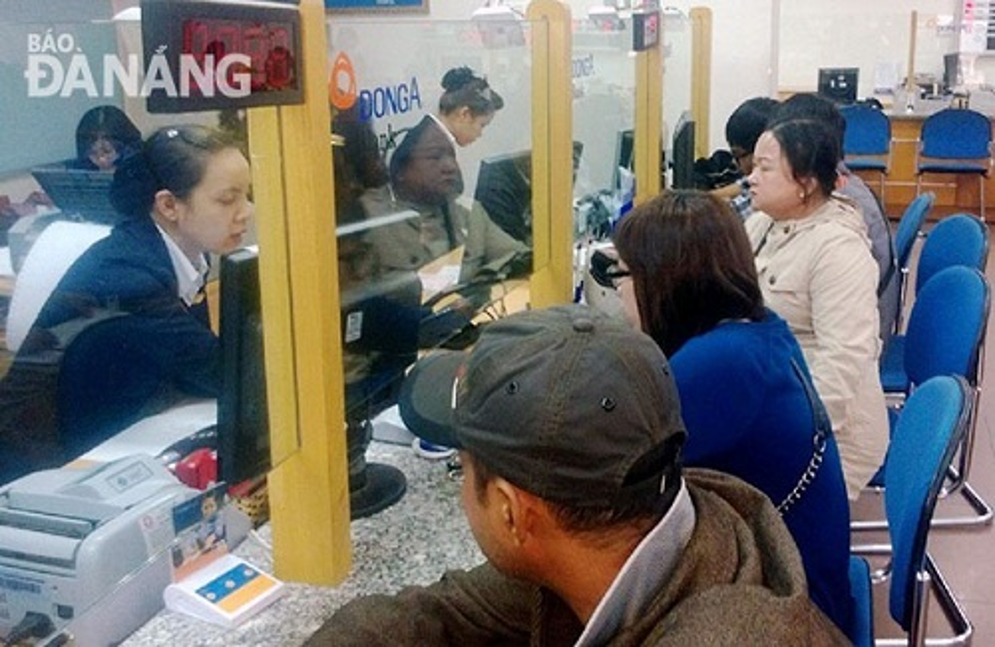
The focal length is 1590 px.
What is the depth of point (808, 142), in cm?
302.5
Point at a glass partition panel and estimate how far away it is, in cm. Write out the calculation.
Pixel: (424, 188)
Edges: (361, 446), (448, 24)
Size in pixels = √((448 - 361)² + (446 - 24)²) = 431 px
True size ≈ 73.8 cm
Depth = focal length · true size / size in pixels = 1590 · 73.8 / 431 = 272.3 cm
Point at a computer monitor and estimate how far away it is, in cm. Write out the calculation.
Pixel: (241, 373)
Edges: (241, 249), (243, 478)
Size in pixels = √((243 - 241)² + (478 - 249)²) = 229 px
True size ≈ 26.9 cm
Depth = focal length · true size / size in pixels = 1590 · 26.9 / 229 = 186.8 cm
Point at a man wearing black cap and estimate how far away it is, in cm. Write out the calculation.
Pixel: (586, 506)
Edges: (402, 407), (844, 642)
Size in pixels = √((844 - 402)² + (642 - 407)²) = 501 px
True size ≈ 48.3 cm
Depth = focal length · true size / size in pixels = 1590 · 48.3 / 501 = 153.3 cm
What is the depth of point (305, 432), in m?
1.924
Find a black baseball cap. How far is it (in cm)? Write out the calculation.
Pixel: (556, 405)
Edges: (404, 381), (683, 429)
Size in pixels = √((683 - 404)² + (429 - 381)²) = 283 px
True size ≈ 26.9 cm
Depth = focal length · true size / size in pixels = 1590 · 26.9 / 283 = 151.1 cm
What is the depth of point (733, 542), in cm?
158.4
